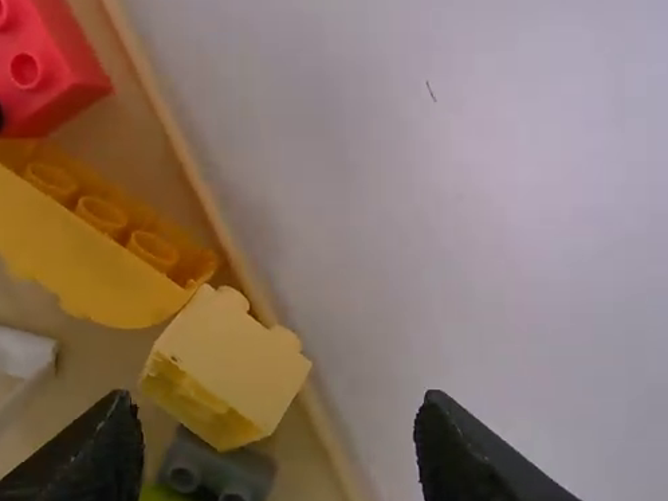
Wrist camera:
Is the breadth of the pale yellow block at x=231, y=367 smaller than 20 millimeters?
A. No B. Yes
A
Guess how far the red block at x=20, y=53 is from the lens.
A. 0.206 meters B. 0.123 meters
B
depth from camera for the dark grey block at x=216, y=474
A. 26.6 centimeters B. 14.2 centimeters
B
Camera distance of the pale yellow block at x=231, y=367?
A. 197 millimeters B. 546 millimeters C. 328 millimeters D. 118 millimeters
D
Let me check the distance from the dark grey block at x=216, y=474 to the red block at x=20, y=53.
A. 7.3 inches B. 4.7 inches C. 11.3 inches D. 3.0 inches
B
